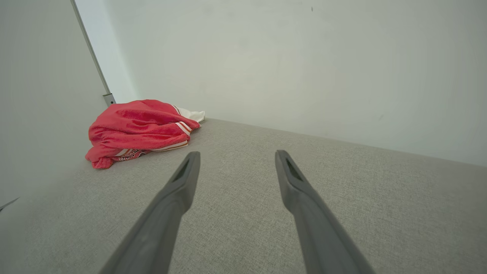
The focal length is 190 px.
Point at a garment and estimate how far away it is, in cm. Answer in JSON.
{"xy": [137, 131], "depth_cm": 36.2}
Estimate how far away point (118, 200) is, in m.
0.273
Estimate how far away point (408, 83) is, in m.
0.398
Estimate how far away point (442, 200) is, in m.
0.198
